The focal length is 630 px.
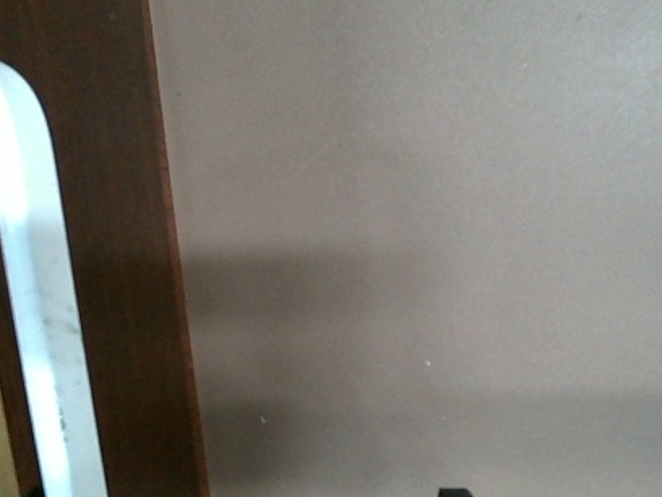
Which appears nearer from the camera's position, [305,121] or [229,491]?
[305,121]

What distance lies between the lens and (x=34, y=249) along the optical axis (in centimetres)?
12.1

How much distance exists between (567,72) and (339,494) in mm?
203

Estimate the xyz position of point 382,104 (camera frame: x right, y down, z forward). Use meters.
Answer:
(0.020, -0.058, 0.261)

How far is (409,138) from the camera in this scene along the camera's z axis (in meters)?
0.26

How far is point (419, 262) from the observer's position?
0.871ft

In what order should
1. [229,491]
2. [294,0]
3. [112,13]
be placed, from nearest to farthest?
[112,13] → [294,0] → [229,491]

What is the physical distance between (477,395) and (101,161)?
17.7cm

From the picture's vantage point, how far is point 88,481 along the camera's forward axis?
129mm

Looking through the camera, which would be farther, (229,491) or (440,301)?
(229,491)

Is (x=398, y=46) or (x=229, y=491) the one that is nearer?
(x=398, y=46)

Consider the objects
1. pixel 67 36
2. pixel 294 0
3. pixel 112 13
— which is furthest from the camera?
pixel 294 0

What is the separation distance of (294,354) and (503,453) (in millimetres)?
100

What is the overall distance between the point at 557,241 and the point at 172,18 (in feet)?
0.61

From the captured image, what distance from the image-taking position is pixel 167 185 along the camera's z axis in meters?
0.28

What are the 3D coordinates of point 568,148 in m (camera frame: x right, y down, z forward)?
(0.090, -0.038, 0.248)

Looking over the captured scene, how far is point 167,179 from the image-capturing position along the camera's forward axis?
28.3cm

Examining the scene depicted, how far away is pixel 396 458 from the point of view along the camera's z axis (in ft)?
0.91

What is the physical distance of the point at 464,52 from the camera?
0.25 metres

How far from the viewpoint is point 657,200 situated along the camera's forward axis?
244mm

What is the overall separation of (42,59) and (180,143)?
9.4 centimetres

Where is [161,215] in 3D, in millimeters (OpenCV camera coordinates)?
(-74, -14, 271)
